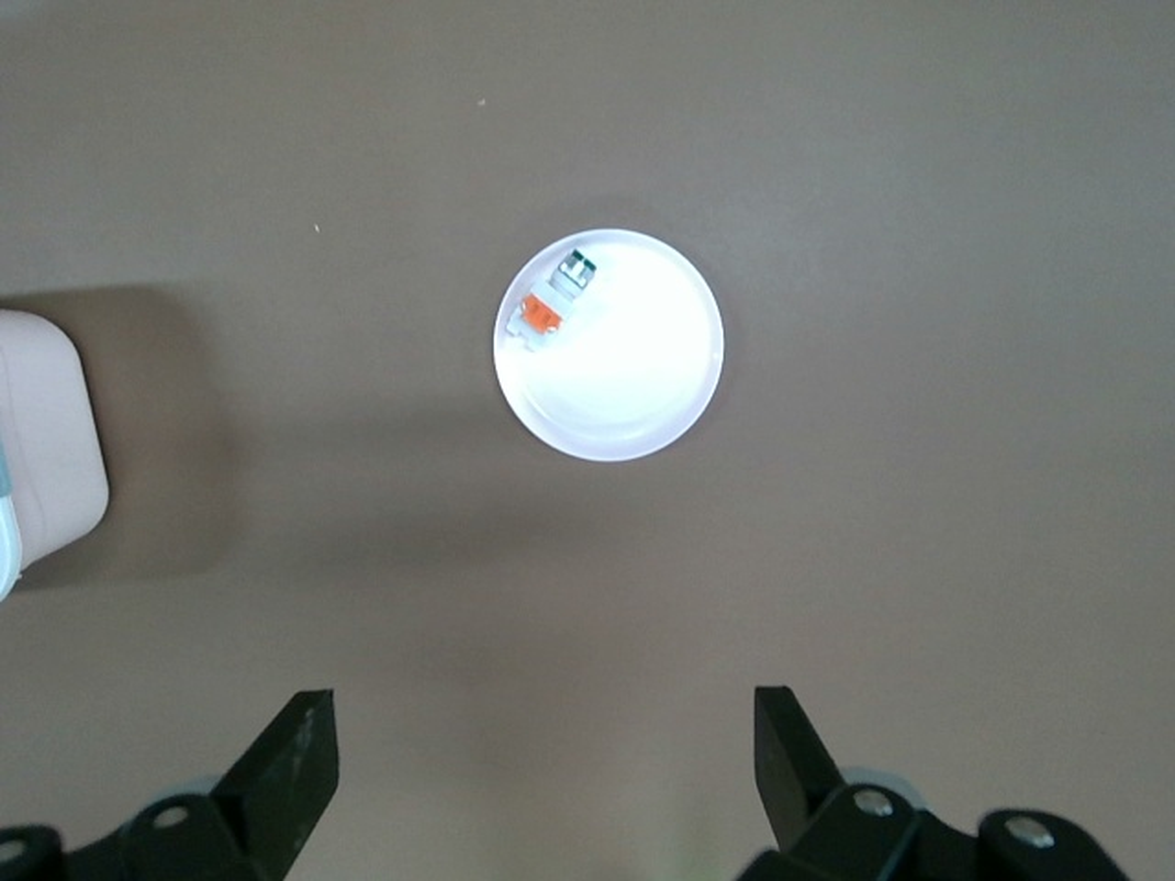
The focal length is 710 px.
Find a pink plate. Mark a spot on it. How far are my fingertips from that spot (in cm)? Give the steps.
Where the fingertips would meet: at (545, 701), depth ~ 16.4 cm
Pink plate: at (634, 395), depth ~ 59.1 cm
Ahead = object depth - fingertip depth = 59.1 - 16.4 = 42.7 cm
Right of the fingertips ~ 4.6 cm
Down from the fingertips ~ -9.9 cm
Straight-line distance = sqrt(ahead**2 + right**2 + down**2) = sqrt(42.7**2 + 4.6**2 + (-9.9)**2) = 44.1 cm
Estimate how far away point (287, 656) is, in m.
0.645
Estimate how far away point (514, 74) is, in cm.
55.2
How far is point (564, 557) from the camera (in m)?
0.620
